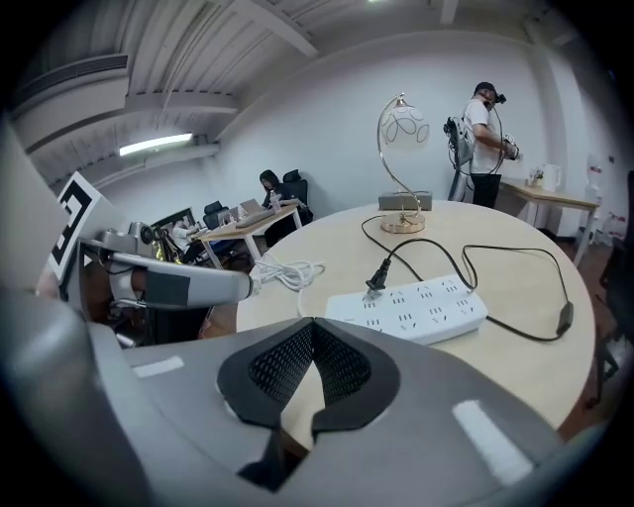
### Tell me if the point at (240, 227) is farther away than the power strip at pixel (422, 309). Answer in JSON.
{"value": true}

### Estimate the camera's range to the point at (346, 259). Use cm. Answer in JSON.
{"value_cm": 36.1}

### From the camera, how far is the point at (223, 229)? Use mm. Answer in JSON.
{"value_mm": 1303}

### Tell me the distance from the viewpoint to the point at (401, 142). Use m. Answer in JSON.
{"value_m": 0.278}

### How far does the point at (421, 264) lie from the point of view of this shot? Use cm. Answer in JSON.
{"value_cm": 27.0}

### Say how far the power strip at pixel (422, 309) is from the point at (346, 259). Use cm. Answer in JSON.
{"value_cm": 22.0}

